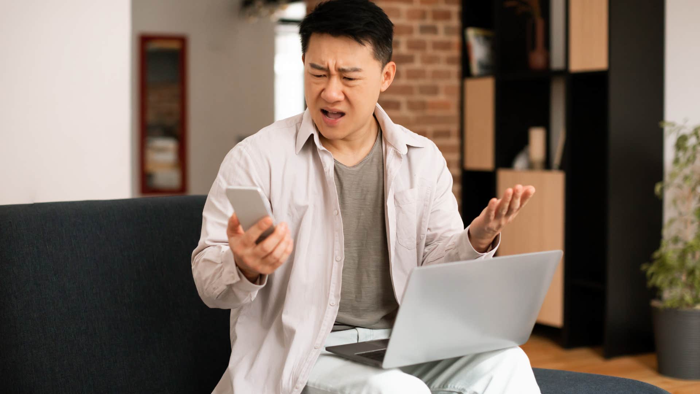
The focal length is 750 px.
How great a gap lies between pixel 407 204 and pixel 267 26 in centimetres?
577

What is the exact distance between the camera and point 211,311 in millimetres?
1932

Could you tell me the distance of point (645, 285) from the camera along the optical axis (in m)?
3.74

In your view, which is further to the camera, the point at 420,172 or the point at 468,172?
the point at 468,172

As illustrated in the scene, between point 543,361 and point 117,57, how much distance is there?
99.2 inches

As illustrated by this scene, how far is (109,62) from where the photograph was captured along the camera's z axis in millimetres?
2225

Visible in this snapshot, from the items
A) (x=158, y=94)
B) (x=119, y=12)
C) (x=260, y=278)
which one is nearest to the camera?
(x=260, y=278)

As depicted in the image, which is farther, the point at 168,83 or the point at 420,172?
the point at 168,83

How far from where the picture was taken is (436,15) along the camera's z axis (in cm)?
435

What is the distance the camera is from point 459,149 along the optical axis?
4.50 meters

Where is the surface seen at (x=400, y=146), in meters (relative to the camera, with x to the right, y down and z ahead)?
(0.12, -0.12, 1.84)

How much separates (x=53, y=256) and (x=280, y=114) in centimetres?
582

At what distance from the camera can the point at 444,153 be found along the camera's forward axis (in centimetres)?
443

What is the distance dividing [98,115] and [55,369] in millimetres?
845

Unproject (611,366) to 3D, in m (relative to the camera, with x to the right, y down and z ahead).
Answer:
(1.26, 0.81, 3.58)

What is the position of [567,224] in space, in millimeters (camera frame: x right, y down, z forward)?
(1121, 142, 3842)

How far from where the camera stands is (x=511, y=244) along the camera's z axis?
13.6 ft

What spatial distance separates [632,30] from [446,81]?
3.74 feet

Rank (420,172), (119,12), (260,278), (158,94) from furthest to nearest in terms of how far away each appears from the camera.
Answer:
(158,94)
(119,12)
(420,172)
(260,278)

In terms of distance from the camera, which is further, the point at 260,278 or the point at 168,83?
the point at 168,83

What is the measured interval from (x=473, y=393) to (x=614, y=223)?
2287mm

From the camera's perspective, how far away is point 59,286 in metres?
1.68

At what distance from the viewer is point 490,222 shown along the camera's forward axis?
158cm
